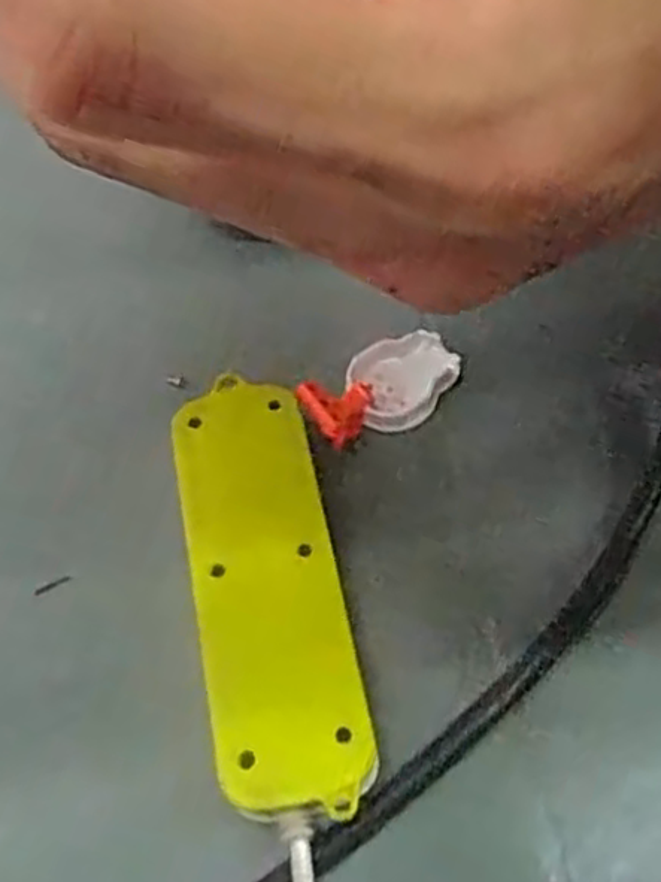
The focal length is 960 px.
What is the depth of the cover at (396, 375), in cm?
44.7
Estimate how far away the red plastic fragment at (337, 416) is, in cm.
42.9
